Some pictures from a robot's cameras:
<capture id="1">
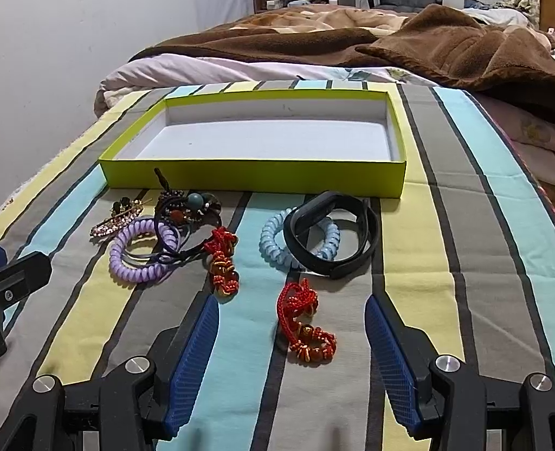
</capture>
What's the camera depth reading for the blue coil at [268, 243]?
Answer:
roughly 22.0 cm
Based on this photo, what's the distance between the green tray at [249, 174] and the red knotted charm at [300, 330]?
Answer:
roughly 13.8 cm
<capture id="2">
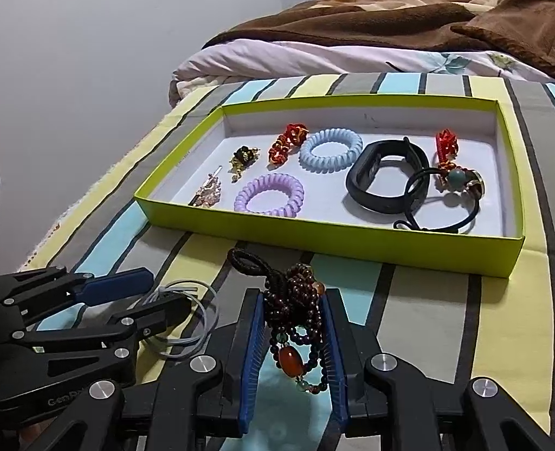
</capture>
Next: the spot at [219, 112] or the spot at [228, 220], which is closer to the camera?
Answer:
the spot at [228, 220]
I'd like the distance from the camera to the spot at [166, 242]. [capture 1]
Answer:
roughly 22.2 cm
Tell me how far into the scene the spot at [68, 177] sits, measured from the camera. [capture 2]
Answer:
roughly 115.7 cm
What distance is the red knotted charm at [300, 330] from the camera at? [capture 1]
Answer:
roughly 17.0 cm
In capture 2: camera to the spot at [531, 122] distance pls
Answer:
roughly 23.3 cm
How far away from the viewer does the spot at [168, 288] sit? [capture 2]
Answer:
roughly 22.1 cm
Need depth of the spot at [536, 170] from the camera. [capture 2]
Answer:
roughly 19.5 cm
